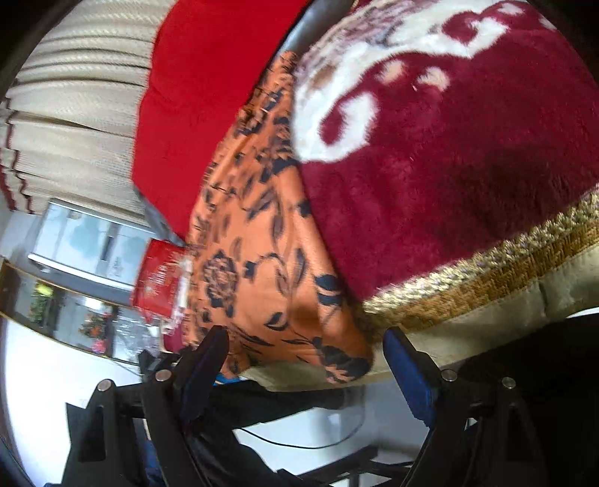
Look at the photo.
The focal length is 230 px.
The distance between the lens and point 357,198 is 0.121 m.
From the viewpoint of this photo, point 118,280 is 1.219 m away.
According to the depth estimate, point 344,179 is 0.127 m from the camera.
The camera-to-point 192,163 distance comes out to 0.675 m.
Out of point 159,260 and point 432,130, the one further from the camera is point 159,260.
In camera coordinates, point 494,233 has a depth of 0.065 m.
